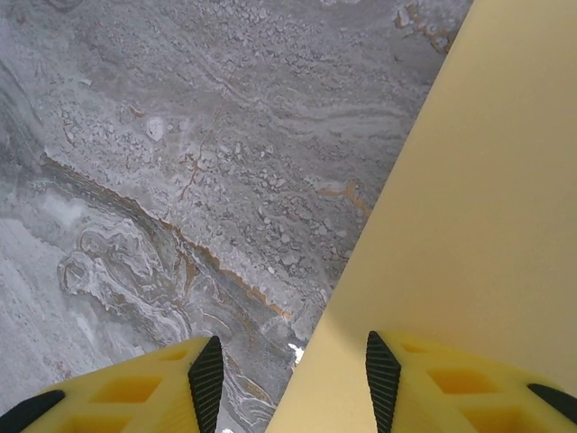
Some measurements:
depth at the spot at pixel [490, 187] (m) = 0.090
depth at the spot at pixel [311, 236] (m) = 0.121
depth at the spot at pixel [242, 118] (m) = 0.130
depth at the spot at pixel [361, 271] (m) = 0.111
depth at the spot at pixel [464, 44] (m) = 0.093
depth at the spot at pixel [111, 334] (m) = 0.177
